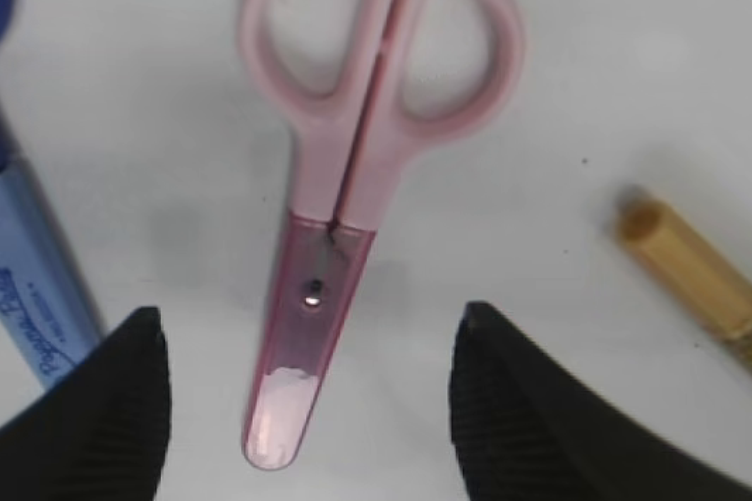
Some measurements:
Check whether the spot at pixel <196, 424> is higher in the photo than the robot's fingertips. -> No.
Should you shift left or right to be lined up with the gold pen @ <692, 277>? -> Right.
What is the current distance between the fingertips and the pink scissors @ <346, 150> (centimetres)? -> About 3.4 cm.
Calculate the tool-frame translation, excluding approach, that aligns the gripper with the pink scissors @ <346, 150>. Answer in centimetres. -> Right 0.8 cm / up 2.3 cm.
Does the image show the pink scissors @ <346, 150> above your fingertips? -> Yes.
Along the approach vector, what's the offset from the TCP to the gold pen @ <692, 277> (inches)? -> About 0.7 in.
